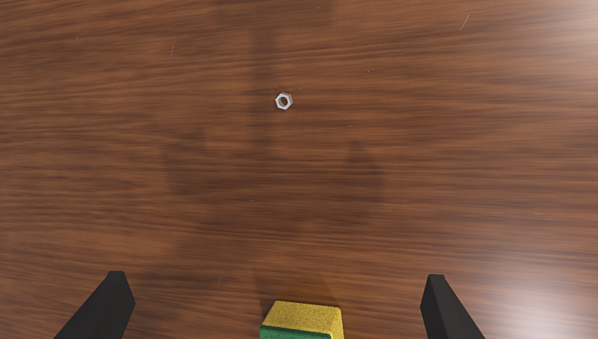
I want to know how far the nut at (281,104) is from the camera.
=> 27.7 centimeters
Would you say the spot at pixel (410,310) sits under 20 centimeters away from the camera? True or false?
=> false
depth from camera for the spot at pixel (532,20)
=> 21.6 centimeters
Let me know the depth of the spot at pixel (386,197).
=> 27.9 centimeters
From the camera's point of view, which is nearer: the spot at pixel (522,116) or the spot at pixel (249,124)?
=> the spot at pixel (522,116)
